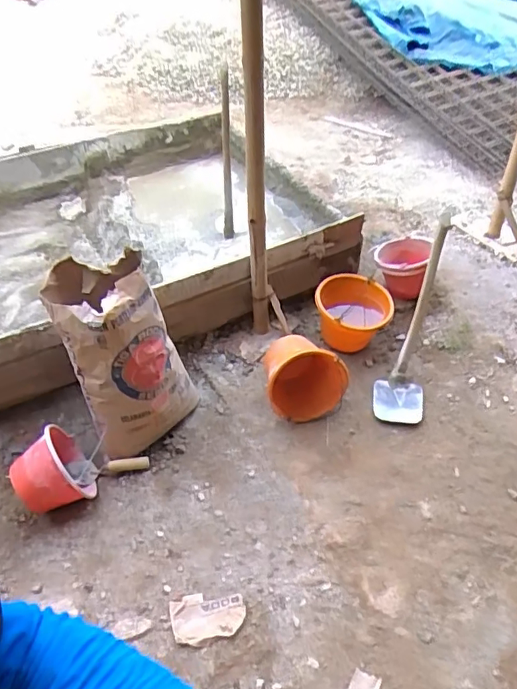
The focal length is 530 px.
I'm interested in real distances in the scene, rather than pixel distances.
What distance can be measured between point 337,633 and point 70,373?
1153mm

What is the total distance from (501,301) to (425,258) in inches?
14.43

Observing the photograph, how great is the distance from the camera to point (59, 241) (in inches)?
105.96

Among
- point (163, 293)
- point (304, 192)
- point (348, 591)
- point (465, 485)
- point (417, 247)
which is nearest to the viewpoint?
point (348, 591)

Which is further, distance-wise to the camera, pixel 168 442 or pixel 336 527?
pixel 168 442

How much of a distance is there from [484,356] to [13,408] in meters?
1.666

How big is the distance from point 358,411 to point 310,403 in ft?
0.598

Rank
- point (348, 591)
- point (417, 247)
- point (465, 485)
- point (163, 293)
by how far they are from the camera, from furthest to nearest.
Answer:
point (417, 247), point (163, 293), point (465, 485), point (348, 591)

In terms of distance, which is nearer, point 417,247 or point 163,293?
point 163,293

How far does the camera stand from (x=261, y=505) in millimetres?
1550

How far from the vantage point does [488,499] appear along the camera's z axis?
1.556 m

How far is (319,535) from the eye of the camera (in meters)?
1.463

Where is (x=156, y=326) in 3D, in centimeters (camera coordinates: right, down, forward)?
(-30.0, -5.1, 154.5)

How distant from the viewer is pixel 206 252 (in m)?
2.367

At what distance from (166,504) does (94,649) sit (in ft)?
4.259

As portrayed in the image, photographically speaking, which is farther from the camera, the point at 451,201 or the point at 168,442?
the point at 451,201

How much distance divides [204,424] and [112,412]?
1.073 feet

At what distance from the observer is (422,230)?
2.537m

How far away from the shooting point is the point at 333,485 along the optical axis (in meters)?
1.569

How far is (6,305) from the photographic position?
2.257 metres

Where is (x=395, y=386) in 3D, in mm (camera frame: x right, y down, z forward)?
(476, 146, 1834)

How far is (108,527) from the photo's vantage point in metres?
1.521

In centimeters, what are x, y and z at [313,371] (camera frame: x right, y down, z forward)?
(17.6, 8.6, 169.4)
